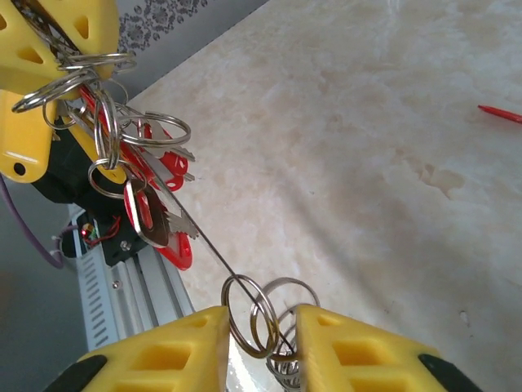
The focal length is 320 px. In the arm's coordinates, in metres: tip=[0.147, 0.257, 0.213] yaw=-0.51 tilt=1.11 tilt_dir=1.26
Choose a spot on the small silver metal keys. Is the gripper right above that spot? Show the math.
Small silver metal keys: pixel (155, 216)
Where the gripper would land: (357, 386)
Offset right in the image ~ -0.037 m
Offset up in the image ~ 0.038 m
Image right, in the arm's axes = (cos(yaw), sin(yaw)) = (cos(-0.51), sin(-0.51)) = (0.873, -0.488)
Image up, in the arm's axes = (-sin(yaw), cos(yaw)) = (0.488, 0.873)
Move = offset right * image right + offset up * image up = -0.037 * (0.873, -0.488) + 0.038 * (0.488, 0.873) = (-0.014, 0.051) m
Target = tip + move = (0.147, 0.257) + (-0.014, 0.051) = (0.133, 0.308) m
Length of the move = sqrt((-0.014)**2 + 0.051**2) = 0.053 m
Lined up (within 0.02 m)? 0.053 >= 0.02, so no
